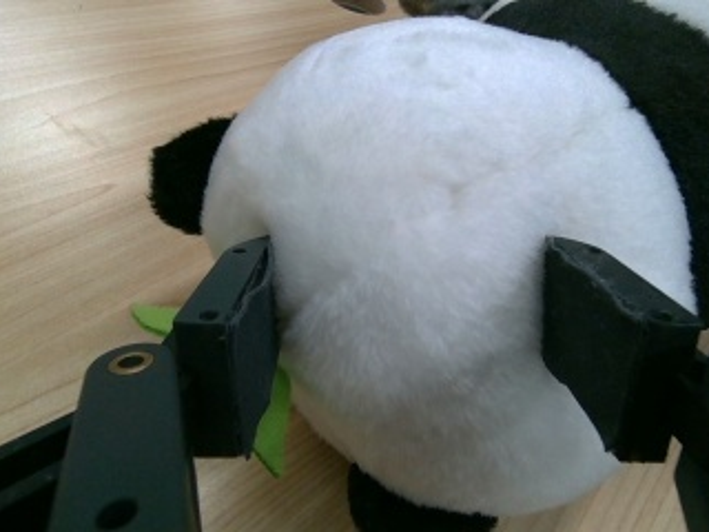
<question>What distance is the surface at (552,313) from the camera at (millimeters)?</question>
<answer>86 millimeters</answer>
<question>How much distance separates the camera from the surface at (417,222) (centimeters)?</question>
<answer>8.8 centimeters</answer>
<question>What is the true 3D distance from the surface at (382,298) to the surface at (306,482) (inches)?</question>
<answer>3.3 inches</answer>
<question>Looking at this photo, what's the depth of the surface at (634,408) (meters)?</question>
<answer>0.069 meters</answer>
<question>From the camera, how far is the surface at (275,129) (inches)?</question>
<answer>3.9 inches</answer>
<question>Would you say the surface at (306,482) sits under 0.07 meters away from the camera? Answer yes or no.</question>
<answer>No</answer>
